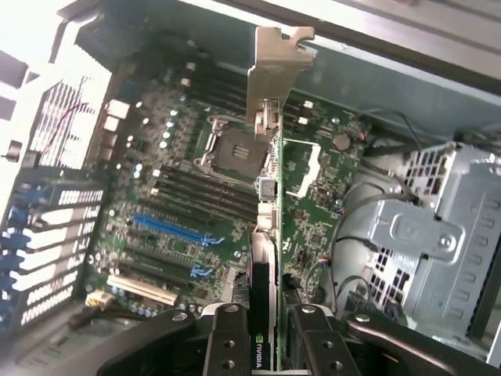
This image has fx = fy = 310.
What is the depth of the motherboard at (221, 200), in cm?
38.2
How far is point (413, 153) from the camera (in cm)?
38.6
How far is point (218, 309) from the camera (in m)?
0.107
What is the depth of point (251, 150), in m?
0.379
